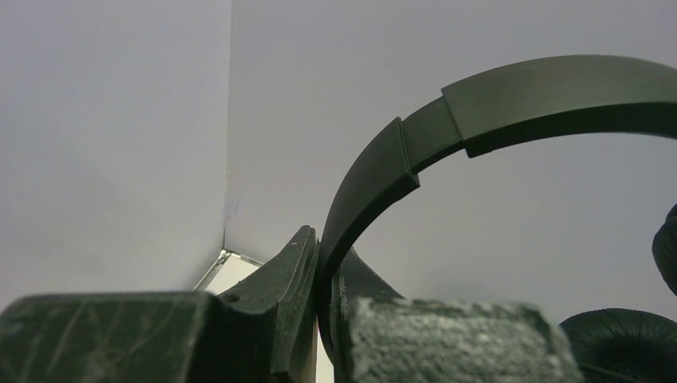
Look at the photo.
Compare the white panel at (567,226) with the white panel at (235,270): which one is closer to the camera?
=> The white panel at (567,226) is nearer the lens.
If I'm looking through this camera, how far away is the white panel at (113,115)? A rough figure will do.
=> Approximately 39 cm.
